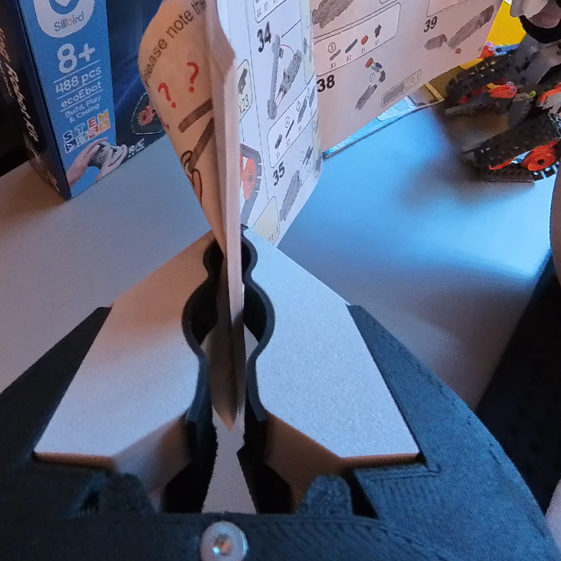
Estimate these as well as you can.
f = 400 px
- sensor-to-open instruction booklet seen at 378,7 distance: 244 millimeters.
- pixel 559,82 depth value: 472 millimeters.
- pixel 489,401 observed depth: 414 millimeters.
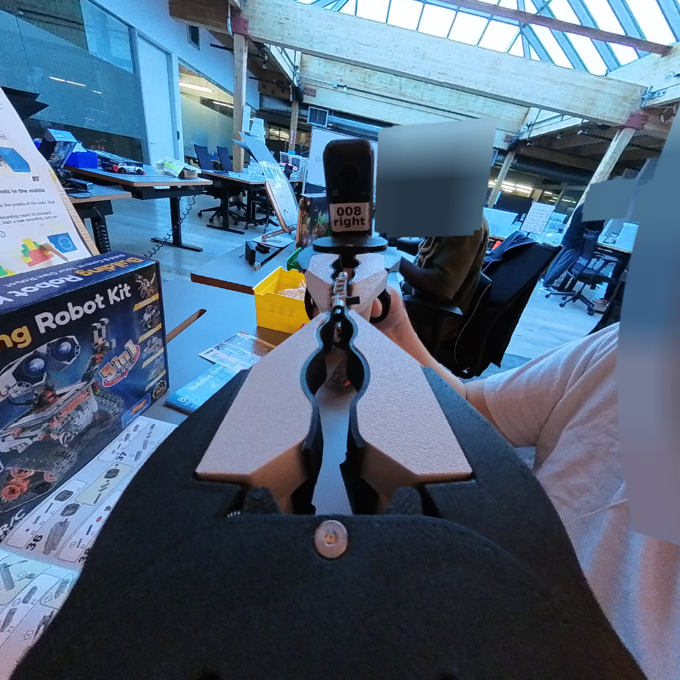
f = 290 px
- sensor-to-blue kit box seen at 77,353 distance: 296 millimeters.
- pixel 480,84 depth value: 4835 millimeters.
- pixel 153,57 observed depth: 4880 millimeters.
